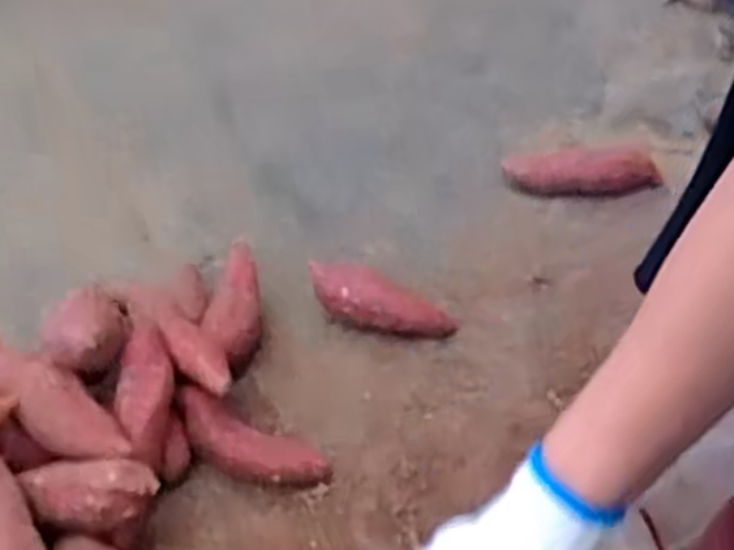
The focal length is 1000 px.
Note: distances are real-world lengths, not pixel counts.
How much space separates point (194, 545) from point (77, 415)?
5.88 inches

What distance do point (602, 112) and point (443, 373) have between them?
69.6 cm

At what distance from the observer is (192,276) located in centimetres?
112.4

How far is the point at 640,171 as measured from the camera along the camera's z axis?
51.99 inches

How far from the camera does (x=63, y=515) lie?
0.797 m

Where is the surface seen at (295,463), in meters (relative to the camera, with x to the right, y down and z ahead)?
(-0.063, 0.169, 0.891)

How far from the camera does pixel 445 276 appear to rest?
3.755ft

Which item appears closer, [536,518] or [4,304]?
[536,518]

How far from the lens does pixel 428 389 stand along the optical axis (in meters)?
0.984

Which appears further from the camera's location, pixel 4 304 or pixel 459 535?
pixel 4 304

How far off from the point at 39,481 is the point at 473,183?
690 millimetres

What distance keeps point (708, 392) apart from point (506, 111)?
124.3cm

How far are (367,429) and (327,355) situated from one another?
0.431 ft

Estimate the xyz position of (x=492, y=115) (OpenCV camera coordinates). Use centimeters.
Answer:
(20.4, -25.6, 161.2)

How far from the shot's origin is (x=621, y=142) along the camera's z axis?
4.589 feet

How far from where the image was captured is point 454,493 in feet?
2.920

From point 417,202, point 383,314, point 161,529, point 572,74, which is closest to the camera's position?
point 161,529

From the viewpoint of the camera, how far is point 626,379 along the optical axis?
0.424m

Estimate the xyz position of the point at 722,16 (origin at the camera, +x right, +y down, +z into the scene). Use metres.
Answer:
(0.621, -0.449, 1.723)

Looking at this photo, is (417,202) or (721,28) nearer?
(417,202)

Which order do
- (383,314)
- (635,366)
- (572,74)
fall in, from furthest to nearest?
(572,74) > (383,314) > (635,366)

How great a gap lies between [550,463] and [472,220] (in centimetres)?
82.7

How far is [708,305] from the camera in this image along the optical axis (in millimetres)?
411
